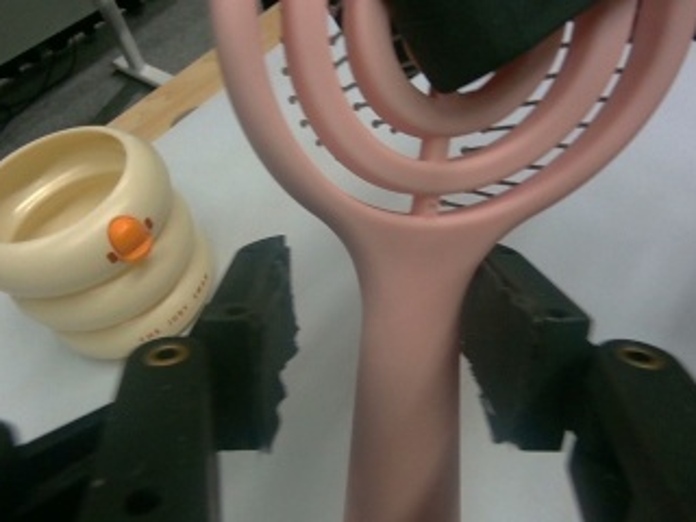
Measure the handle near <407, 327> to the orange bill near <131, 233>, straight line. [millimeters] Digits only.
163
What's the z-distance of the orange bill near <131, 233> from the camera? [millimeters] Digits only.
210
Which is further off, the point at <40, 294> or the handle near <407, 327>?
point at <40, 294>
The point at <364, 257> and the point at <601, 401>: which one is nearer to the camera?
point at <601, 401>
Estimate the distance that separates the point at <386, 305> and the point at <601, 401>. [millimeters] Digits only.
39
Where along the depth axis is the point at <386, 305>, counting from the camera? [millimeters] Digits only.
92
